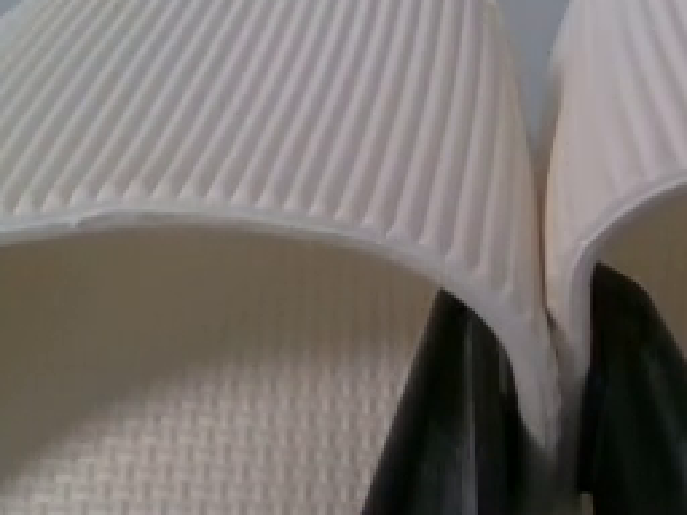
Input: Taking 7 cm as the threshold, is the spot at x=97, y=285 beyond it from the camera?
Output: yep
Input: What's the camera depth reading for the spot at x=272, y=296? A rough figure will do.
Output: The depth is 13 cm.
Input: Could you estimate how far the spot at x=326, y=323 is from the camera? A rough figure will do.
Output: 13 cm.
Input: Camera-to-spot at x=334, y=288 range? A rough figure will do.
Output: Depth: 13 cm.
